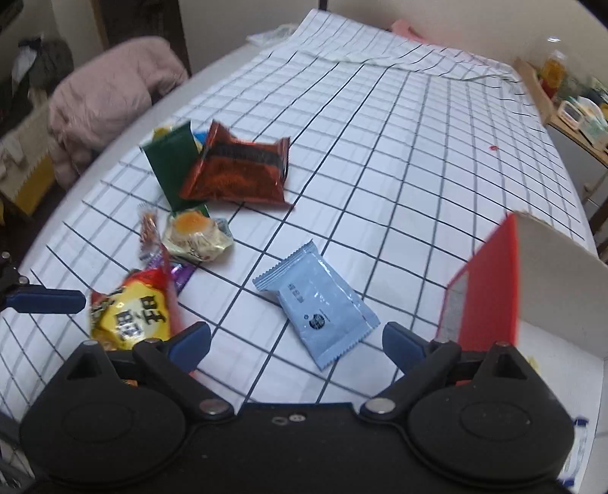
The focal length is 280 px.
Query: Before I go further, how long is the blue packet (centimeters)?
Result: 8.7
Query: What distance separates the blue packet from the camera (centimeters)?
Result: 21.0
